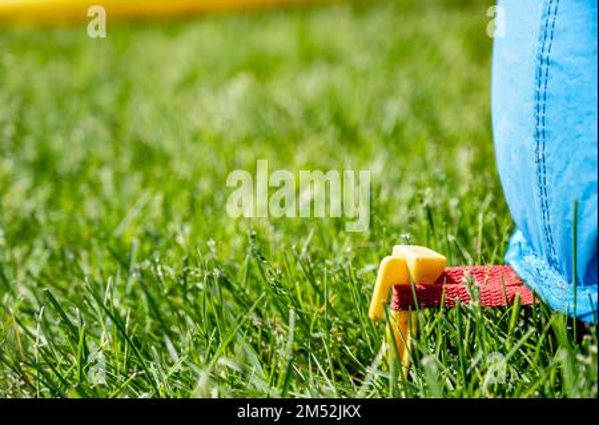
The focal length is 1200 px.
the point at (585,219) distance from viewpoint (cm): 93
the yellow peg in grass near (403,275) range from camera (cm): 99
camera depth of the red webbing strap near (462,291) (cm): 100
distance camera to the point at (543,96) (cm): 97
